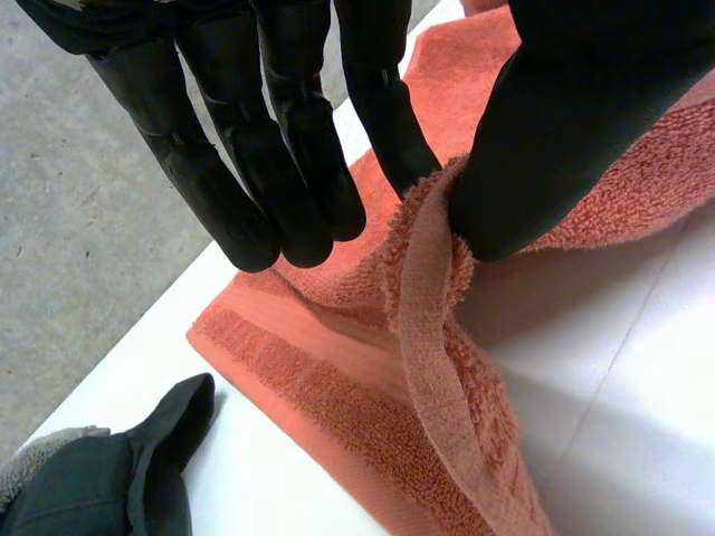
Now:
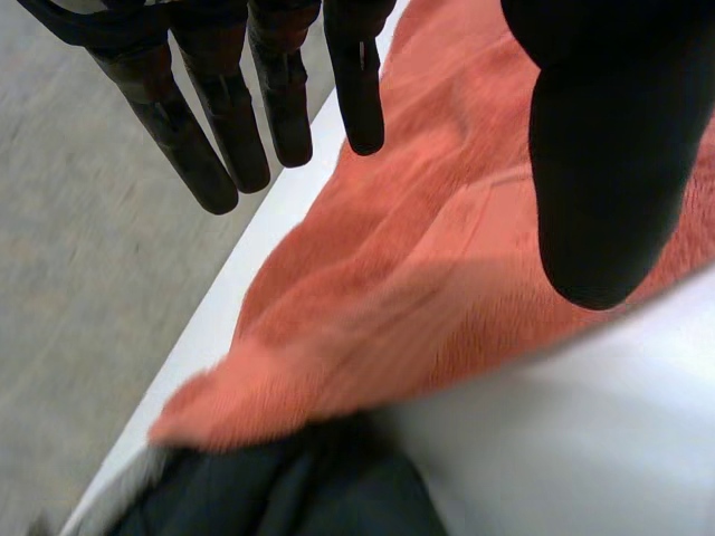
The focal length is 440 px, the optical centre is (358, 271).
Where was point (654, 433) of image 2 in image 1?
out of view
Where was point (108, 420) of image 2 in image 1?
[26, 416]
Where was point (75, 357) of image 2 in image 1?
[2, 351]
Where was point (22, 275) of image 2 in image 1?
out of view
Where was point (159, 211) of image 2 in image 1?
[117, 221]
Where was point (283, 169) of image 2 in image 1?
hidden
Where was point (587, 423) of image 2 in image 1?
out of view
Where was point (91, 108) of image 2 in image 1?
[64, 111]
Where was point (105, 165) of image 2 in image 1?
[69, 169]
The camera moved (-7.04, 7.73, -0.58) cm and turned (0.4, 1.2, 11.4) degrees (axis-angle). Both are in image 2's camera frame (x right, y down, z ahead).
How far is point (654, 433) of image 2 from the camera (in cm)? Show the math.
In image 1: out of view, so can't triangulate
Depth by eye ≈ 14.9 cm
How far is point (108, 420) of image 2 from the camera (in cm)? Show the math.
In image 1: (26, 416)
Lens distortion: small
With the camera's turn undone = (26, 416) rotated by (-0.4, -1.2, -11.4) degrees = (47, 487)
Shift in y = 487 - 420 = 67 px
Pixels from centre = 487 - 271 = 216 px
Depth = (focal length * move down - pixels from centre * move ahead) / shift = (440 * 7.73 - 216 * (-0.58)) / 67 = (3401.2 - (-125.28)) / 67 = 3526.48 / 67 = 52.6 cm
